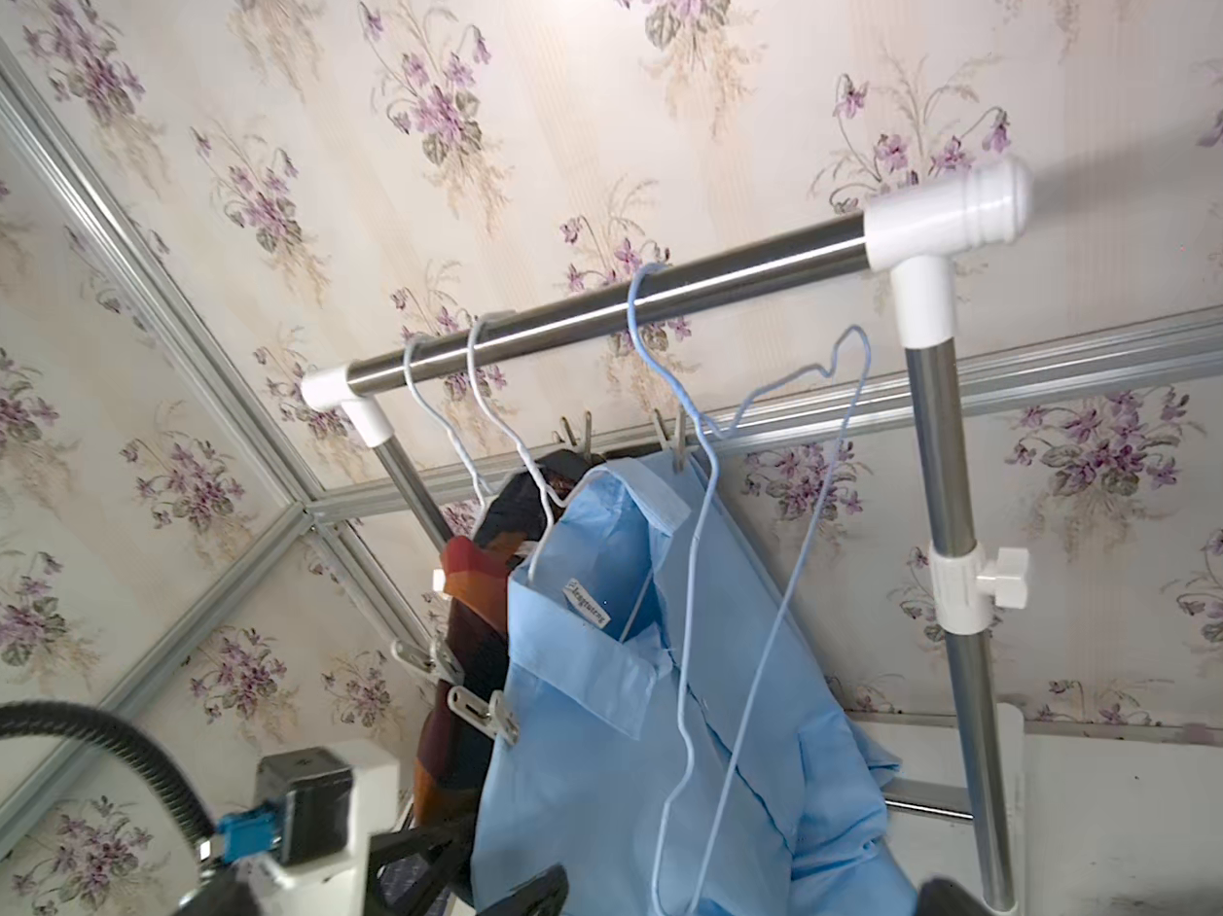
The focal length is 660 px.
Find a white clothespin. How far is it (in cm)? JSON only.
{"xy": [485, 719], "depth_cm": 36.3}
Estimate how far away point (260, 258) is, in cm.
71.0
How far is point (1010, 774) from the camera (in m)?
0.612
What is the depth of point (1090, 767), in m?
0.626
